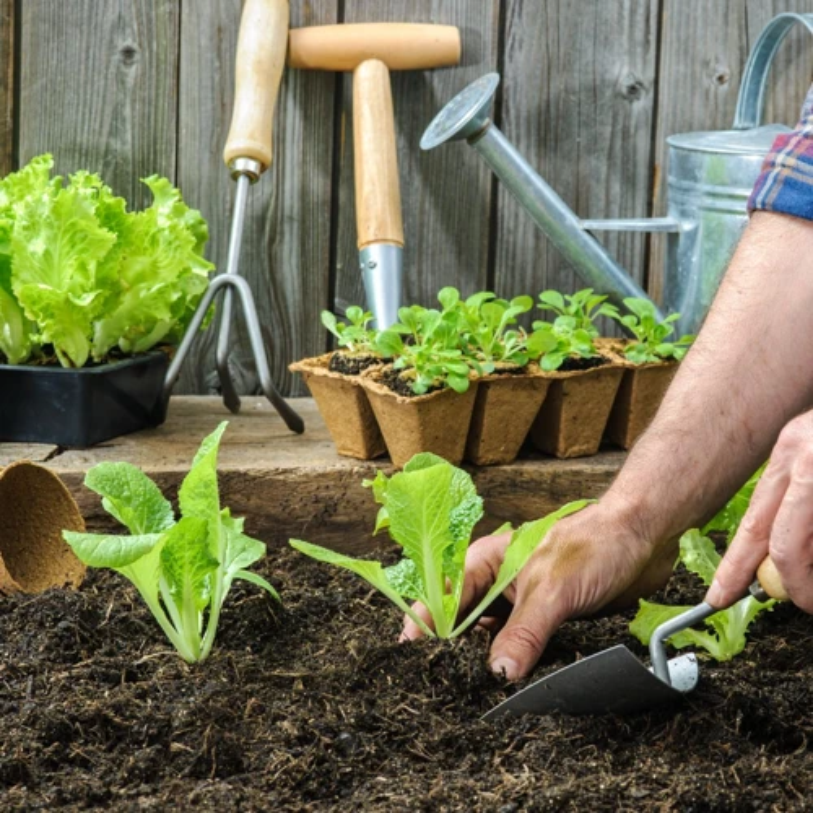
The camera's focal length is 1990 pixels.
> Jaw opening for the peat pot seen at column 421, row 420, in feet?
0.2 feet
> From the camera's point of view, which is nearer: the metal trowel or the peat pot seen at column 421, row 420?
the metal trowel
> Which lies at a shorter distance from the camera: the lettuce seedling seen at column 433, row 543 or the watering can spout?
the lettuce seedling
